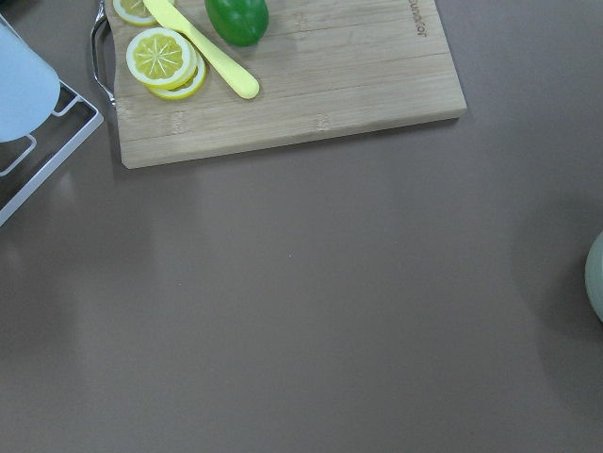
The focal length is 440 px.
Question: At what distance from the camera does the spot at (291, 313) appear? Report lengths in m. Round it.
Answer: 0.38

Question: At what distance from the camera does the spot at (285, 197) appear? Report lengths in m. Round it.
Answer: 0.41

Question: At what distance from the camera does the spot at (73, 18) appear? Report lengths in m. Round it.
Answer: 0.43

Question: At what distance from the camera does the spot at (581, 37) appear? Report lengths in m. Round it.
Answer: 0.47

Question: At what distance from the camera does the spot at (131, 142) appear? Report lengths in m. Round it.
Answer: 0.39

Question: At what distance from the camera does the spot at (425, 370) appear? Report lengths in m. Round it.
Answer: 0.38

